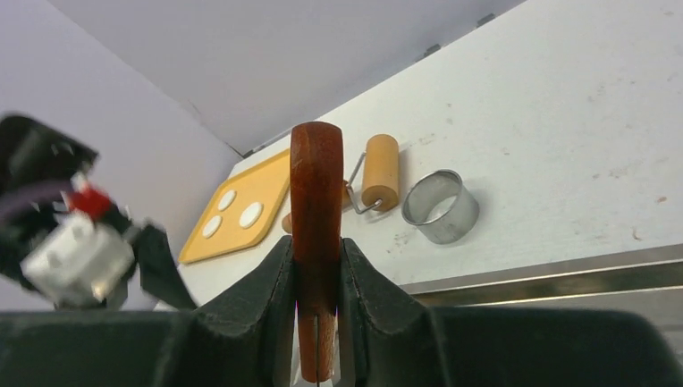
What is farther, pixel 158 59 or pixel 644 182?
pixel 158 59

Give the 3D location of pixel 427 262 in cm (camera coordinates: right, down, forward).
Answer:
(7.6, 6.1, 34.6)

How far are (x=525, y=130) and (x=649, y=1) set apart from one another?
159 millimetres

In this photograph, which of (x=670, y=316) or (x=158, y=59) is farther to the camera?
(x=158, y=59)

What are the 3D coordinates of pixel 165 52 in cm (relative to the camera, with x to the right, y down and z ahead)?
(-37.1, -29.9, 80.2)

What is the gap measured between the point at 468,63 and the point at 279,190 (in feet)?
1.167

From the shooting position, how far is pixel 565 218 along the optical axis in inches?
11.20

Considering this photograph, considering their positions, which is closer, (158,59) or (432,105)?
(432,105)

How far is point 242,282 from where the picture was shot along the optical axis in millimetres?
95

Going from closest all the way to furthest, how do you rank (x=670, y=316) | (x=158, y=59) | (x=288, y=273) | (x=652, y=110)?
1. (x=288, y=273)
2. (x=670, y=316)
3. (x=652, y=110)
4. (x=158, y=59)

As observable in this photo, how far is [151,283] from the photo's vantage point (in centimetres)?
32.4

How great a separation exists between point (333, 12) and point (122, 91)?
50.7cm

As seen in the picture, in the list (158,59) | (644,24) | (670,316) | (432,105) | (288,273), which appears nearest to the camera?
(288,273)

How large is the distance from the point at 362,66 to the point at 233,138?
0.414 meters

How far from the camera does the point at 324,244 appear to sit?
110 mm

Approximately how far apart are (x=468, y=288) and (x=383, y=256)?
0.350 ft

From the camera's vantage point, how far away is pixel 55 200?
0.298 metres

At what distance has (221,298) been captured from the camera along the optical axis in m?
0.084

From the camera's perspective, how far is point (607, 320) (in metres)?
0.035

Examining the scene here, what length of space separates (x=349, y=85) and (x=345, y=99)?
1.48 inches

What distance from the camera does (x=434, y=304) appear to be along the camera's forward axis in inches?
12.28

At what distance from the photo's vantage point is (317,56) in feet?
2.361

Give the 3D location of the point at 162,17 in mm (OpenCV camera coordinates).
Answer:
(-347, -341, 733)
